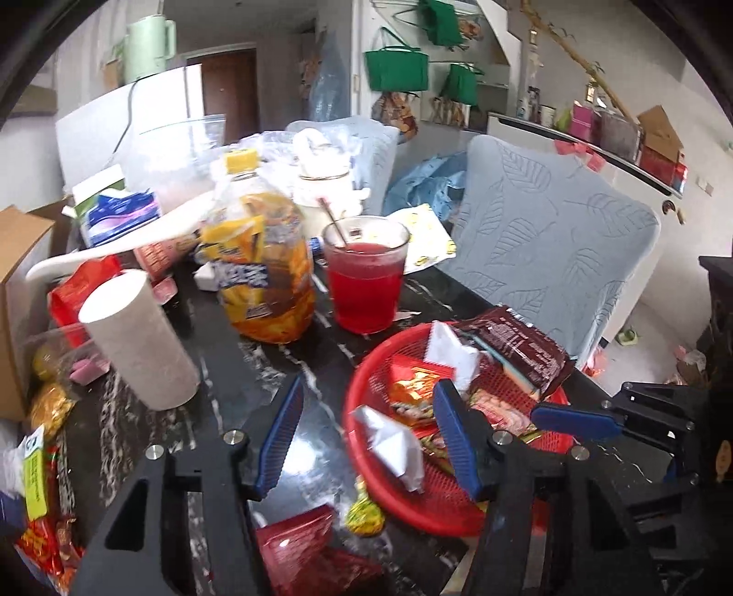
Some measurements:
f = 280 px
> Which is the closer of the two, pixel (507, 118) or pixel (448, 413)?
pixel (448, 413)
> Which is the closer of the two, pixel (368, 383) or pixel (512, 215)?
pixel (368, 383)
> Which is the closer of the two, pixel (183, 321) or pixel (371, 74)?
pixel (183, 321)
